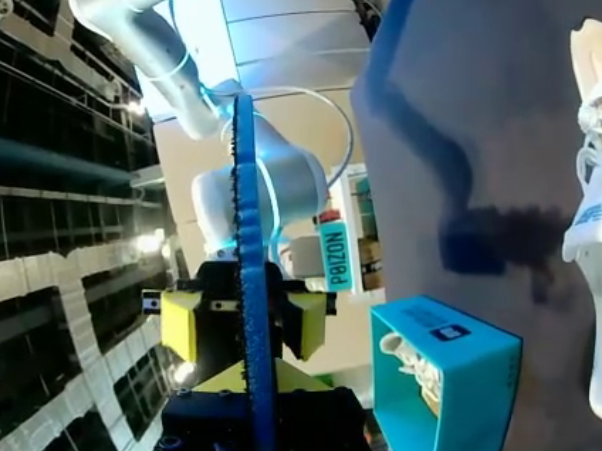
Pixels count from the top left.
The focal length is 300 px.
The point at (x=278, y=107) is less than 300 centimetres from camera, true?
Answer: yes
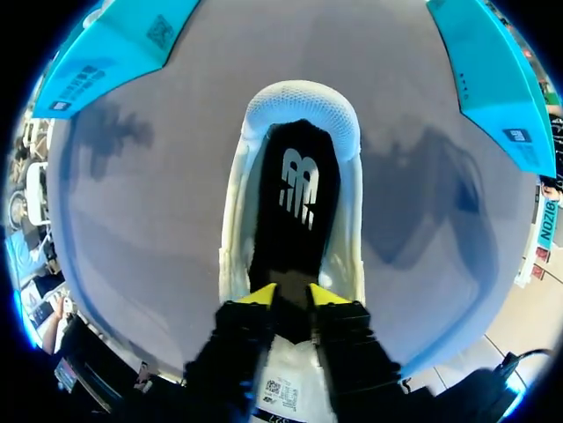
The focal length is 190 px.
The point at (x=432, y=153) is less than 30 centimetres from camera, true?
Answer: yes
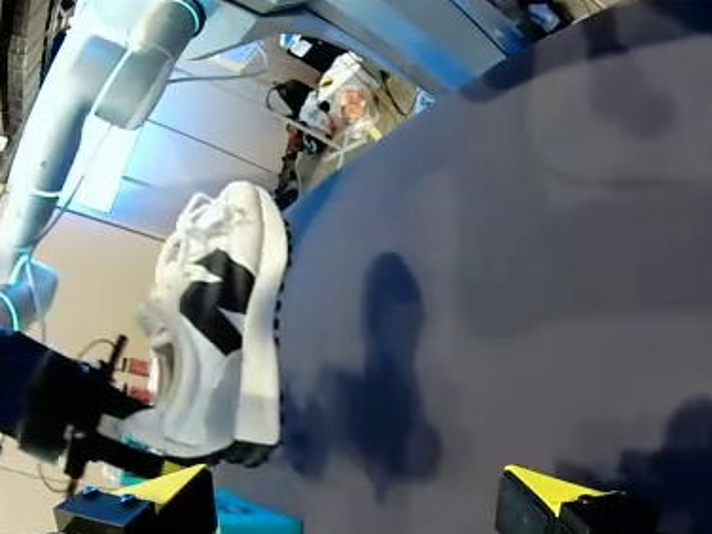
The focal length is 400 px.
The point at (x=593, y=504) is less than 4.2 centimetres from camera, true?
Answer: no
